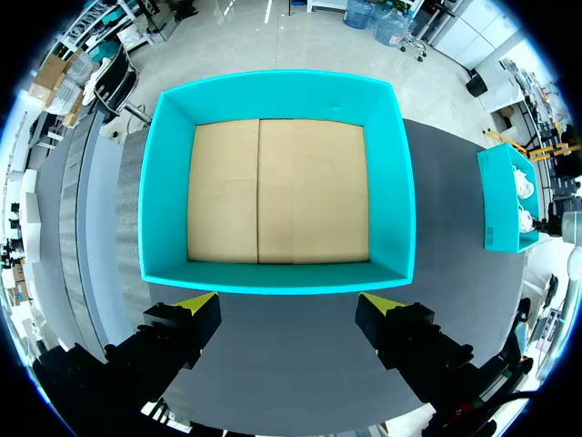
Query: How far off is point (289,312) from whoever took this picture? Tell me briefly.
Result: Around 34.6 centimeters.
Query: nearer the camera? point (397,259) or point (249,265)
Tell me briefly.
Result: That's point (397,259).
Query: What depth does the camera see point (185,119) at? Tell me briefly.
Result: About 29.6 centimeters from the camera.
